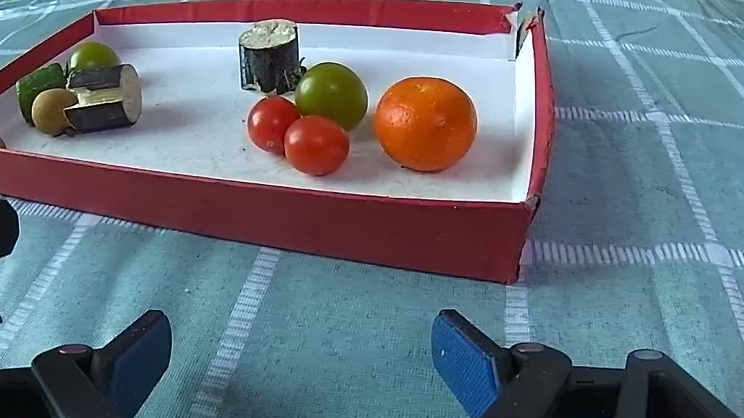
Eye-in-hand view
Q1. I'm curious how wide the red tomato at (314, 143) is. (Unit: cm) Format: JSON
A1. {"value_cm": 2.7}

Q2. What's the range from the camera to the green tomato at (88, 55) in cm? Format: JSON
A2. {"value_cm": 30.7}

